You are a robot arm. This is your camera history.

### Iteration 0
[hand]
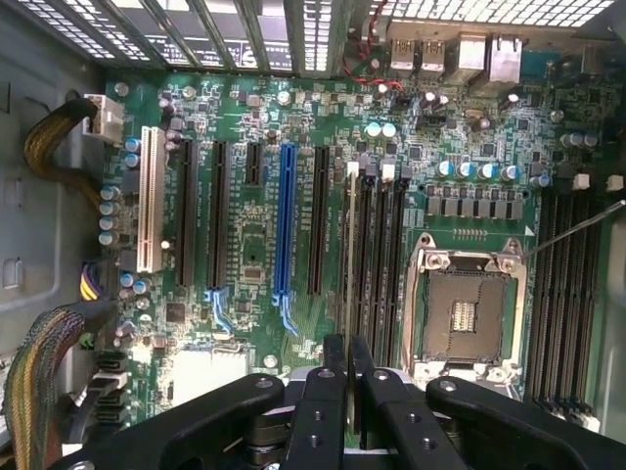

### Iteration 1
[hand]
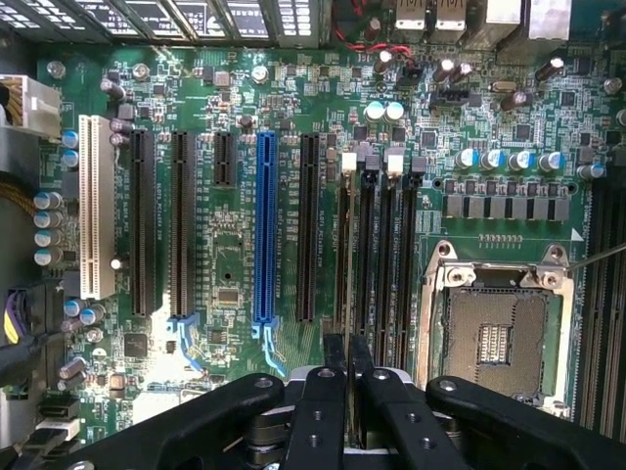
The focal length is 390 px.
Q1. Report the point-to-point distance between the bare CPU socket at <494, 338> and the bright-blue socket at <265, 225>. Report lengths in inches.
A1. about 5.0 inches

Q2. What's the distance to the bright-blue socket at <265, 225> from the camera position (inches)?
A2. about 7.2 inches

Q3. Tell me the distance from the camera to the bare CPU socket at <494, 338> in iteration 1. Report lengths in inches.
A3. about 7.5 inches

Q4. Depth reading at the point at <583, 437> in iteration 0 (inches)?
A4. about 3.1 inches

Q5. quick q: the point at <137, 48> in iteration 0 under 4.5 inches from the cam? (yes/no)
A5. no

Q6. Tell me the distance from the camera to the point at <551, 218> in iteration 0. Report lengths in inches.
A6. about 9.3 inches

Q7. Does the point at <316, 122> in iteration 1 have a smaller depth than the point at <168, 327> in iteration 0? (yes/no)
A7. yes

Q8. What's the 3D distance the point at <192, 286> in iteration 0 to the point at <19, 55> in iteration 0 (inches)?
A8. about 5.7 inches

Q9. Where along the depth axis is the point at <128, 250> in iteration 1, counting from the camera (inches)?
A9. about 7.5 inches

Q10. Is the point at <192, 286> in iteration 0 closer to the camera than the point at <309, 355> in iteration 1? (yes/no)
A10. no

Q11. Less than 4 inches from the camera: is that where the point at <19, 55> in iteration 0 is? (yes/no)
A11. no

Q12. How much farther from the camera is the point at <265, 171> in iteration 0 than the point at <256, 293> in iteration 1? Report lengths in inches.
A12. 2.1 inches

